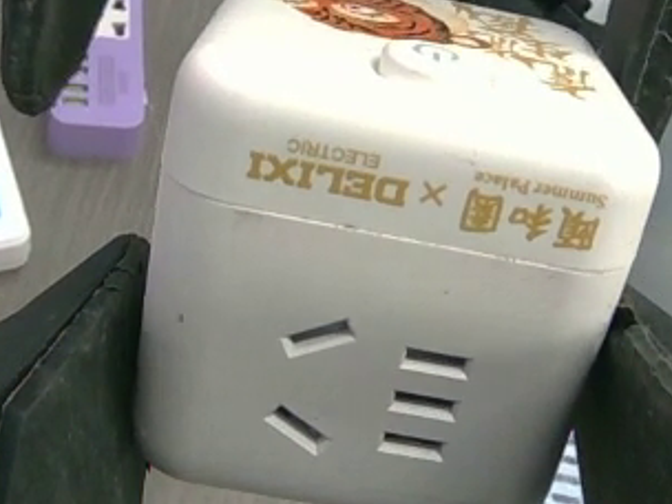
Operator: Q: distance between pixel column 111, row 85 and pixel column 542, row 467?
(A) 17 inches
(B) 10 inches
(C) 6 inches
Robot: A
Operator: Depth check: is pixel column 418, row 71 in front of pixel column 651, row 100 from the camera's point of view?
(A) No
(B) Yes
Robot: B
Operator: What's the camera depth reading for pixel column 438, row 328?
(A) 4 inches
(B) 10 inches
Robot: A
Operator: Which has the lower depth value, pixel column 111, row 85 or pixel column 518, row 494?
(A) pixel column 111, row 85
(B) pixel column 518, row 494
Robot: B
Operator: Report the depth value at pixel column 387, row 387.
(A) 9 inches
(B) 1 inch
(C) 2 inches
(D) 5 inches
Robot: D
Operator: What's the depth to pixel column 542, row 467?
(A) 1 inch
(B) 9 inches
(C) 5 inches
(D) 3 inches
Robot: C
